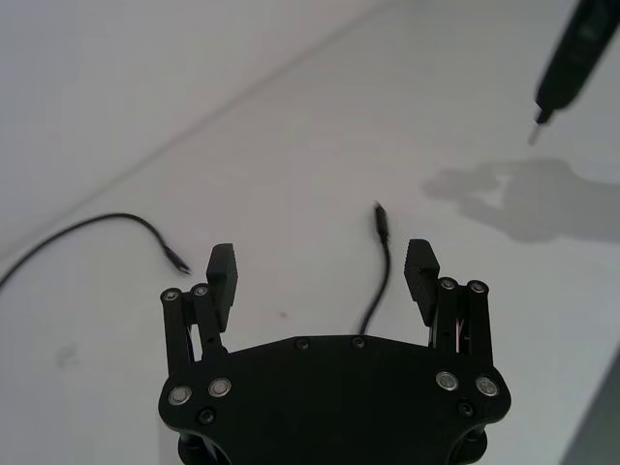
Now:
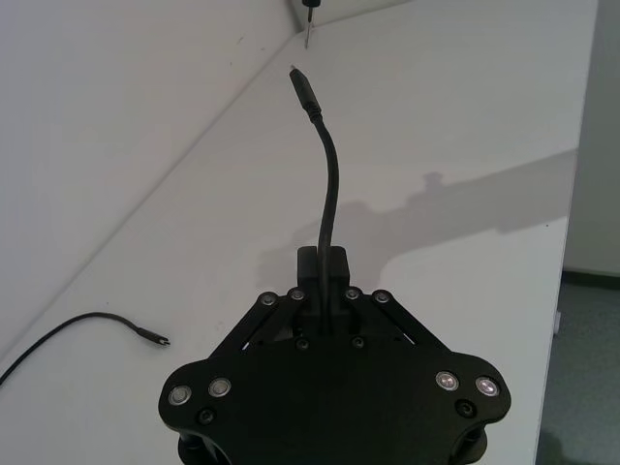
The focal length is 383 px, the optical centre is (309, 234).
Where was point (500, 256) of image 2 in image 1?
[585, 286]
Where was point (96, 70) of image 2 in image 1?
out of view
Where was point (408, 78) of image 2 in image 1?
[533, 68]
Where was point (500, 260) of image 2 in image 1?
[584, 290]
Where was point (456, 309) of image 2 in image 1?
[518, 325]
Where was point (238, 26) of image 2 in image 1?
out of view
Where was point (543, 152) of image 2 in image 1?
out of view
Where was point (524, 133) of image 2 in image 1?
out of view
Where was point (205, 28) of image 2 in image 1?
out of view
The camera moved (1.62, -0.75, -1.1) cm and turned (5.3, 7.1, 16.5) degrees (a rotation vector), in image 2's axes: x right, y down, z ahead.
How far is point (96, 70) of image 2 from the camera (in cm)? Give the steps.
Same point in image 1: out of view, so can't triangulate
Estimated depth ≈ 50.7 cm
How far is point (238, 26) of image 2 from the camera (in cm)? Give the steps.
Same point in image 1: out of view, so can't triangulate
Estimated depth ≈ 76.4 cm
